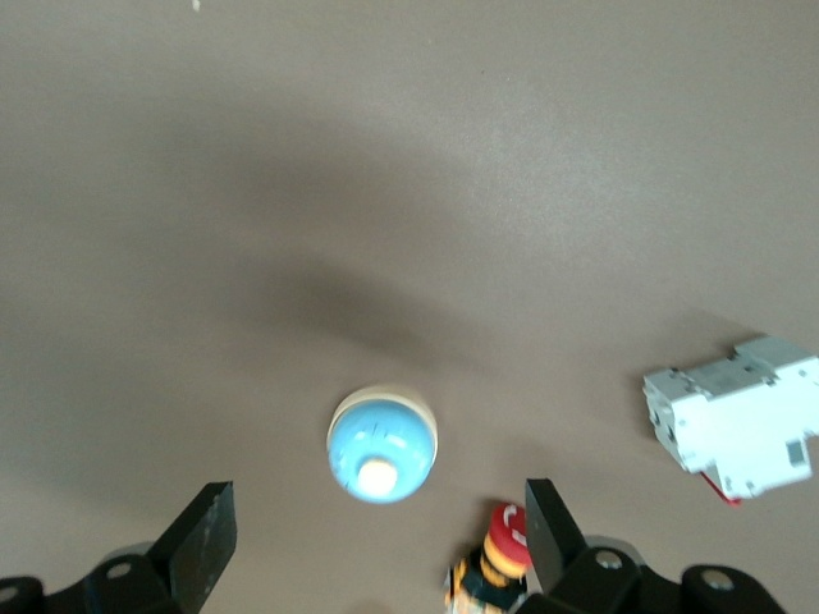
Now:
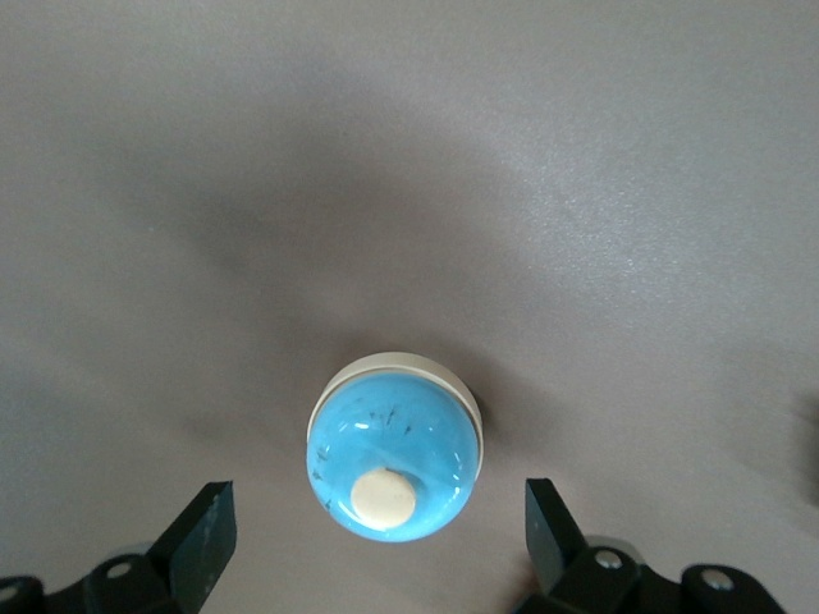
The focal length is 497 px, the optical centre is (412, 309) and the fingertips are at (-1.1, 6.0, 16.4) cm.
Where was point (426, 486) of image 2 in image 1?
[402, 468]
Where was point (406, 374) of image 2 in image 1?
[385, 400]
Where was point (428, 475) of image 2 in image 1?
[402, 461]
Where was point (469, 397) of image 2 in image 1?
[426, 409]
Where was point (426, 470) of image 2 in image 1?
[401, 458]
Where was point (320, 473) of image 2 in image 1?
[338, 469]
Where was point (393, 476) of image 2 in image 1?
[382, 465]
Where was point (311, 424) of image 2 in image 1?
[329, 436]
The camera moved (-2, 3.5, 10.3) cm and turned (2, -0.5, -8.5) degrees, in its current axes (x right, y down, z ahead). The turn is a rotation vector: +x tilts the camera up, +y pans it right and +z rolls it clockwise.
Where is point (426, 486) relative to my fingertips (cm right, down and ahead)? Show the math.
Same point in image 1: (402, 468)
Lens distortion: too large to triangulate
Estimated depth: about 15.0 cm
Right of the camera = (x - centre x) * depth / focal length = (426 - 412) * 15.0 / 497 = 0.4 cm
Down from the camera = (y - centre y) * depth / focal length = (486 - 309) * 15.0 / 497 = 5.3 cm
Offset = (right, down, depth) - fingertips = (0.4, 5.3, 15.0) - (-1.1, 6.0, 16.4) = (1.5, -0.7, -1.4) cm
Between the fingers? yes
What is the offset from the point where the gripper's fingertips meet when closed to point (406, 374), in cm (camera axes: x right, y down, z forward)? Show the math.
Same point in image 1: (385, 400)
Lens distortion: small
Corrected for the turn = (385, 400) rotated by (-2, 0.5, 8.5) degrees = (375, 413)
Disparity in y = 413 - 374 = 39 px
Pixels from centre = 413 - 309 = 104 px
Depth = (focal length * move down - pixels from centre * move ahead) / disparity = (497 * 3.5 - 104 * 10.3) / 39 = (1739.5 - 1071.2) / 39 = 668.3 / 39 = 17.1 cm
Right of the camera = (x - centre x) * depth / focal length = (406 - 412) * 17.1 / 497 = -0.2 cm
Down from the camera = (y - centre y) * depth / focal length = (374 - 309) * 17.1 / 497 = 2.2 cm
Offset = (right, down, depth) - fingertips = (-0.2, 2.2, 17.1) - (-1.1, 6.0, 16.4) = (0.9, -3.8, 0.7) cm
Between the fingers? no
